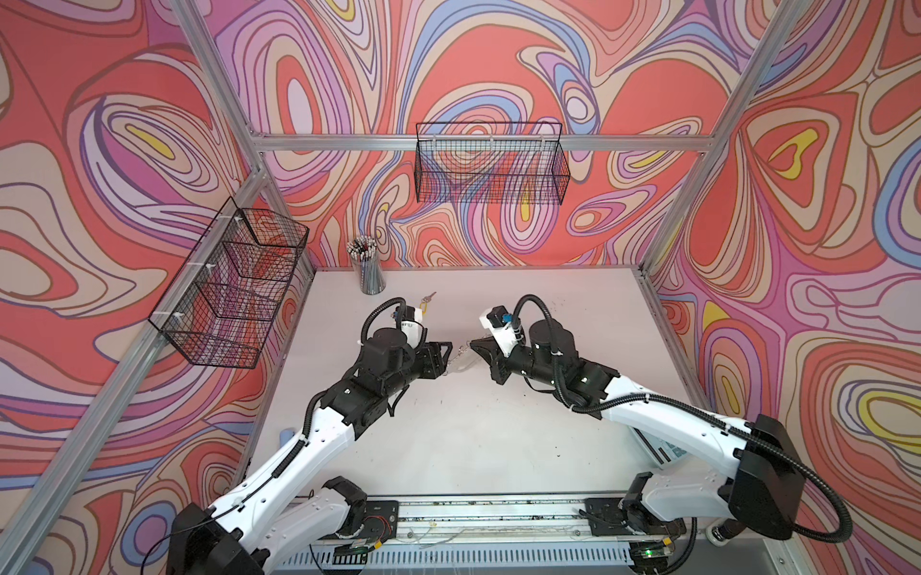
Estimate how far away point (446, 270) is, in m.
1.270
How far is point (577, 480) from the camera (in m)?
0.826
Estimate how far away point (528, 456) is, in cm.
83.8
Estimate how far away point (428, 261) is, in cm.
126.6
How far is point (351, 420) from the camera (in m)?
0.514
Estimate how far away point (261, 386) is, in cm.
98.3
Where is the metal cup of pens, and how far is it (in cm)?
(363, 251), 103.6 cm
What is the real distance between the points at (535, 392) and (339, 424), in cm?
36.8
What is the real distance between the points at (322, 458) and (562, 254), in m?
1.018
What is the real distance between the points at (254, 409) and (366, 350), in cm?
60.0
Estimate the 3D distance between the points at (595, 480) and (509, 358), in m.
0.418
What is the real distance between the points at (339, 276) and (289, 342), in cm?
29.5
